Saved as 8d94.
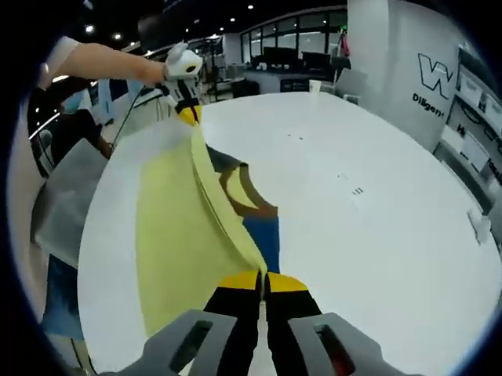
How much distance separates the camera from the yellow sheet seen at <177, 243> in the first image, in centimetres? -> 21.0 cm.
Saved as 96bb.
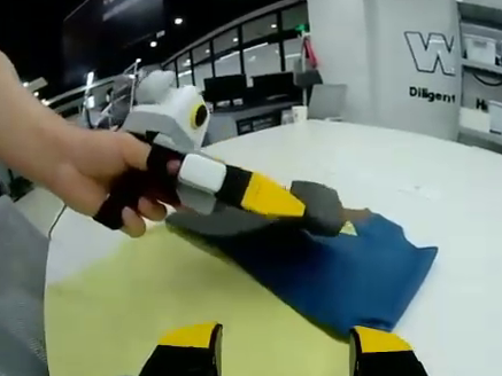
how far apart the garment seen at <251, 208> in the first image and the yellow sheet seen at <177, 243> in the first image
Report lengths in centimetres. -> 12.3 cm.
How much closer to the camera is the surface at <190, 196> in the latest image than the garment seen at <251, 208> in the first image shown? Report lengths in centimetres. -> 5.7 cm.
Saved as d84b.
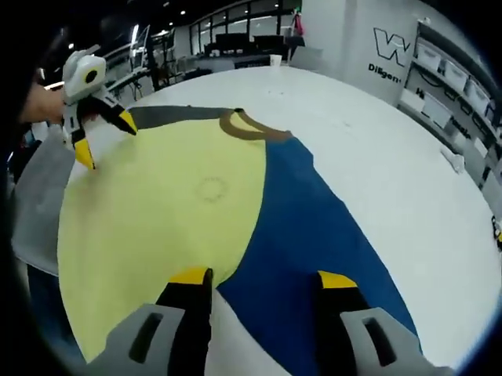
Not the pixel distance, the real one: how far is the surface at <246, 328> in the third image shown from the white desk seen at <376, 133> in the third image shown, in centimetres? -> 41.2 cm.
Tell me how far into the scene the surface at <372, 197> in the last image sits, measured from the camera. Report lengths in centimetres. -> 17.4 cm.
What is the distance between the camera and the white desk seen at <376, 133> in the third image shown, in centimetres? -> 28.8 cm.
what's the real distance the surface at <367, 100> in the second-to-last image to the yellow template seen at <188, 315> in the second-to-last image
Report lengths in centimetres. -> 261.4 cm.
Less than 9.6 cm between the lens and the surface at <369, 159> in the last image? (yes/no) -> No.
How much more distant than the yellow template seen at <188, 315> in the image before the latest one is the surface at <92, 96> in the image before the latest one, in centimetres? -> 479.3 cm.
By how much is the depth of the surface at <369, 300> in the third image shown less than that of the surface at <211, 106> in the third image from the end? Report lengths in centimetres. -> 54.6 cm.
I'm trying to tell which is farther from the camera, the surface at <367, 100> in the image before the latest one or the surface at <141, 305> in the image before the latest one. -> The surface at <367, 100> in the image before the latest one.
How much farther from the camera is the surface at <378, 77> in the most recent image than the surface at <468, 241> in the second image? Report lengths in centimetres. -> 115.9 cm.
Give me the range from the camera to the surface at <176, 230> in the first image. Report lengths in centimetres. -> 22.5 cm.
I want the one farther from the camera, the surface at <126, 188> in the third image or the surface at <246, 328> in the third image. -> The surface at <126, 188> in the third image.
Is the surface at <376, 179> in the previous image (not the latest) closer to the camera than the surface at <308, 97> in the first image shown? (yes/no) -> Yes.
